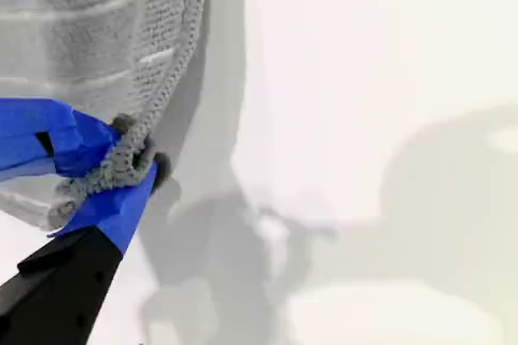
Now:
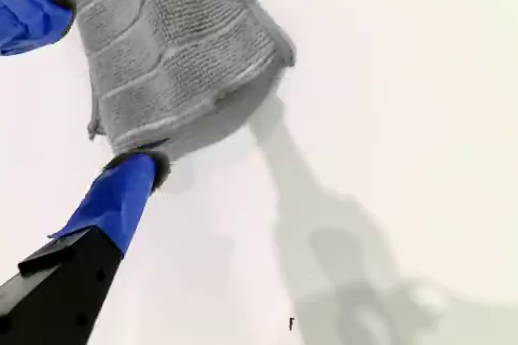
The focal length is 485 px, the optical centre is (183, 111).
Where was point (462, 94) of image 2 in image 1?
[273, 89]
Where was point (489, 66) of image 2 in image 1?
[299, 62]
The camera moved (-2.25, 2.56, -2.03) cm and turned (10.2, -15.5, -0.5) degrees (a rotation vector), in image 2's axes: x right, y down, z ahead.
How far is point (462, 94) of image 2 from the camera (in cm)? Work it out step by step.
Match in image 1: (273, 89)
Lens distortion: small
With the camera's turn undone = (273, 89) rotated by (-10.2, 15.5, 0.5) degrees = (421, 180)
Shift in y = 180 − 94 = 86 px
Pixels from centre = 180 − 111 = 69 px
Depth = (focal length × move down − pixels from centre × move ahead) ÷ shift = (485 × 2.56 − 69 × (-2.03)) ÷ 86 = (1241.6 − (-140.07)) ÷ 86 = 1381.67 ÷ 86 = 16.1 cm
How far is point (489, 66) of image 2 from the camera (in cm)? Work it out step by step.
Match in image 1: (299, 62)
Lens distortion: small
With the camera's turn undone = (299, 62) rotated by (-10.2, 15.5, 0.5) degrees = (451, 150)
Shift in y = 150 − 66 = 84 px
Pixels from centre = 150 − 111 = 39 px
Depth = (focal length × move down − pixels from centre × move ahead) ÷ shift = (485 × 2.56 − 39 × (-2.03)) ÷ 84 = (1241.6 − (-79.17)) ÷ 84 = 1320.77 ÷ 84 = 15.7 cm
